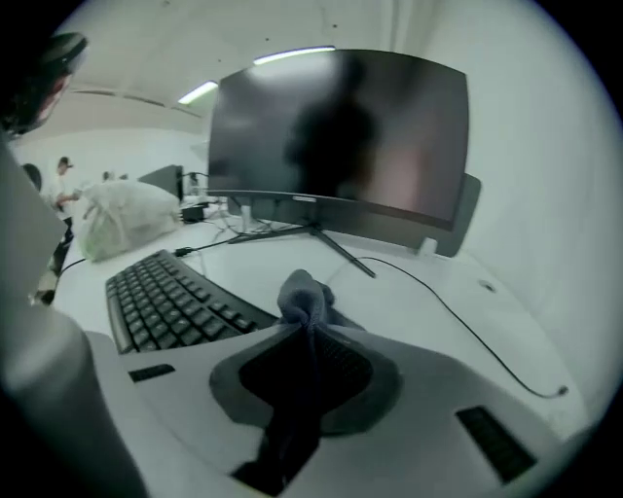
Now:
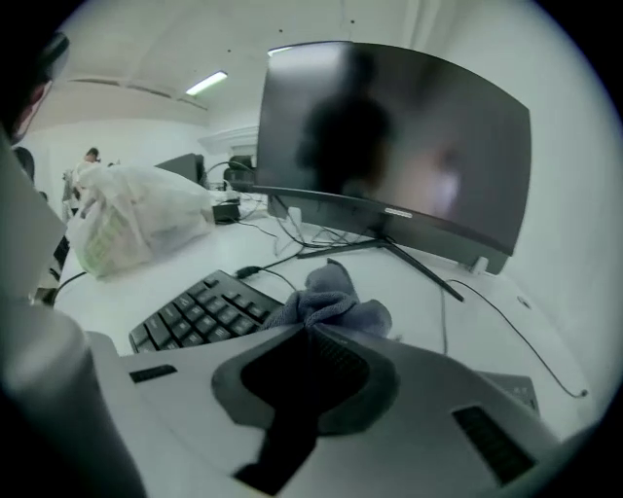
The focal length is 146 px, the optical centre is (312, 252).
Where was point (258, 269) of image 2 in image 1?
[191, 250]
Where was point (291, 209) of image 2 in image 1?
[243, 207]
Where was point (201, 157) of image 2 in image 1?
[180, 167]
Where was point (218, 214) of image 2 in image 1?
[186, 215]
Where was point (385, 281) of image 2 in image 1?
[290, 258]
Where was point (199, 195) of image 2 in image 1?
[169, 201]
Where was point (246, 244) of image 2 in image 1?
[198, 236]
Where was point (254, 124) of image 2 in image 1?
hidden
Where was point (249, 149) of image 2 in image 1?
hidden
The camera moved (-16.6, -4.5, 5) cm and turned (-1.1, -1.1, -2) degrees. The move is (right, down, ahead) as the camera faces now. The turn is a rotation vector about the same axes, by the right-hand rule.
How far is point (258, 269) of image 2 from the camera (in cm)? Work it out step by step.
In image 1: (191, 250)
Lens distortion: too large to triangulate
Depth ≈ 21.7 cm
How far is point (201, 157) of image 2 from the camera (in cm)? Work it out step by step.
In image 1: (180, 167)
Lens distortion: too large to triangulate
Depth ≈ 50.0 cm
